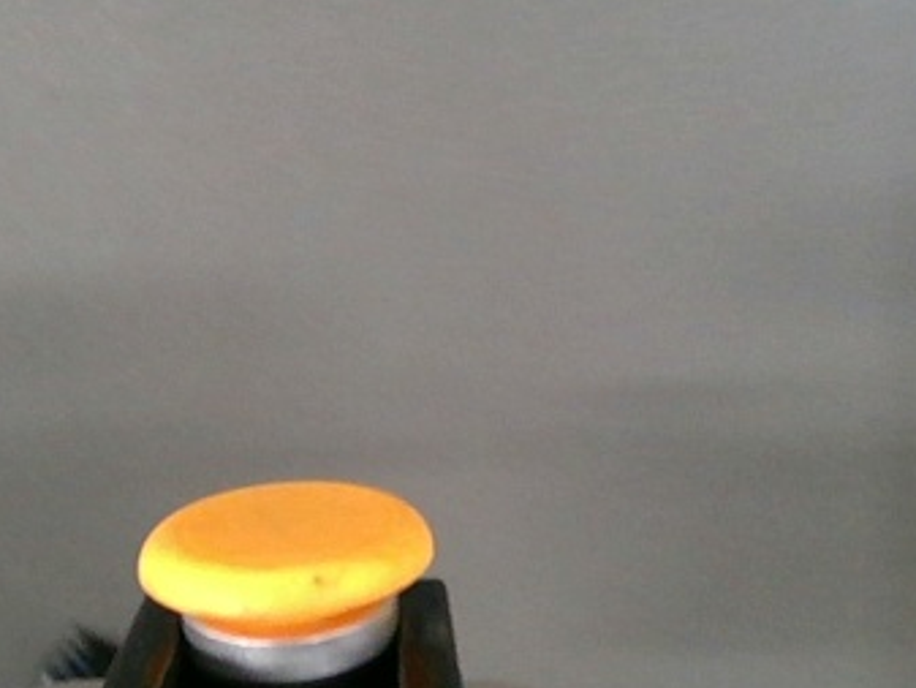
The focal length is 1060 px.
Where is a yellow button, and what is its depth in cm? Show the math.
Position in the image: (297, 558)
Endpoints: (139, 560), (430, 560)
Size in pixels = 430 - 139 = 291 px
Physical size: about 3.8 cm
Depth = focal length * physical size / size in pixels = 1060 * 3.8 / 291 = 13.8 cm
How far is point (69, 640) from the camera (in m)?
0.33
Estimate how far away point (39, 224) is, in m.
0.30
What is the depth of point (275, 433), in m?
0.31
